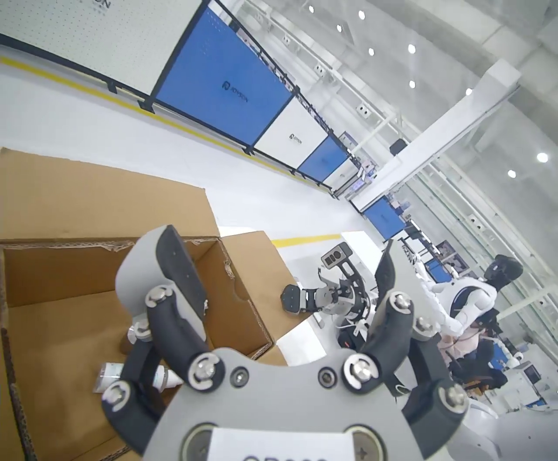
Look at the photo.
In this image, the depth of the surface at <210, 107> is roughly 8.1 feet.
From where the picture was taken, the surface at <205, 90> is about 7.4 feet away.
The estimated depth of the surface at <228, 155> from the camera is 9.3 feet.
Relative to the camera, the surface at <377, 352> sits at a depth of 0.2 feet.
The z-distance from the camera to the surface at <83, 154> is 3.9 feet.
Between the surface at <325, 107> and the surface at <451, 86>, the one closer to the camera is the surface at <451, 86>.
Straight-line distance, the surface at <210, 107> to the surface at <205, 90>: 0.7 feet.
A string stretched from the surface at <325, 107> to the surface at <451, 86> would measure 9.9 feet.
